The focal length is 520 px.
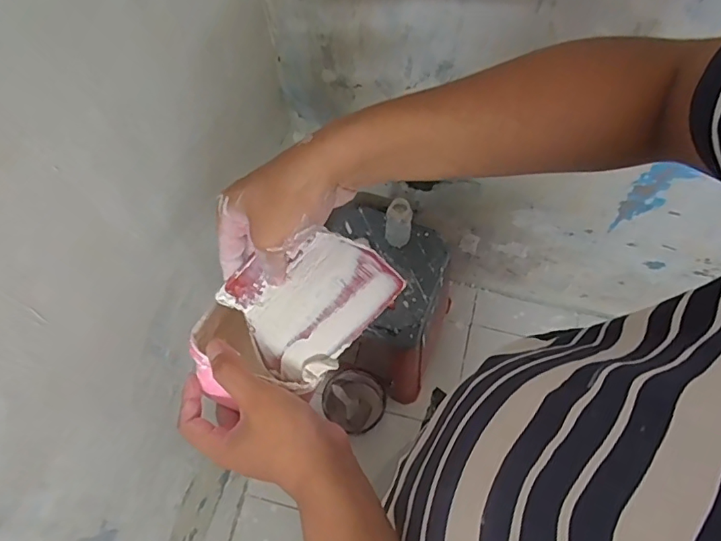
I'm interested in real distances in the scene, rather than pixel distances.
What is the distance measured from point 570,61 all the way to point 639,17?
44.9cm

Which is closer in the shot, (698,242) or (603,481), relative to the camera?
(603,481)

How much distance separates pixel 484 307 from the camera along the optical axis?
4.944ft

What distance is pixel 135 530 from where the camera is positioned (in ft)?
2.521

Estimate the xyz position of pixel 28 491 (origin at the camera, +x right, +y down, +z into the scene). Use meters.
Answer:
(-0.330, 0.219, 0.512)

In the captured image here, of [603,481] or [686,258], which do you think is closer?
[603,481]

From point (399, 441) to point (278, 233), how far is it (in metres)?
1.172

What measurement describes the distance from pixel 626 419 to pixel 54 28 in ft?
1.709

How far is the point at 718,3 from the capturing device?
63.1cm

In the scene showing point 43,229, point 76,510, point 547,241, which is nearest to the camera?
point 43,229

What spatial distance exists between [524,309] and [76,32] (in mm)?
1331

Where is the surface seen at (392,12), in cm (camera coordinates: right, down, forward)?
(4.7, -37.9, 75.8)

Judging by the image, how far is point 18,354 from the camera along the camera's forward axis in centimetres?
45.7

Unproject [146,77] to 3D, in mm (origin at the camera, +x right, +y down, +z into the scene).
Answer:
(-232, -210, 560)

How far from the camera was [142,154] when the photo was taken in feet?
1.888

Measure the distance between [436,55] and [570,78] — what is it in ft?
1.726

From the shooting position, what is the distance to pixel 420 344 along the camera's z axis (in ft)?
3.687

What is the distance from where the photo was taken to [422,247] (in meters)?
1.107

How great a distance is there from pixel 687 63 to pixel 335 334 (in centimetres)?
29.9

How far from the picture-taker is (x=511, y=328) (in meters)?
1.503

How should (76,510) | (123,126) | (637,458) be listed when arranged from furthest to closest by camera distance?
(76,510), (123,126), (637,458)

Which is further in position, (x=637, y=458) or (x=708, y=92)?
(x=708, y=92)

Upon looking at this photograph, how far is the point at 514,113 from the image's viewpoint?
1.070ft
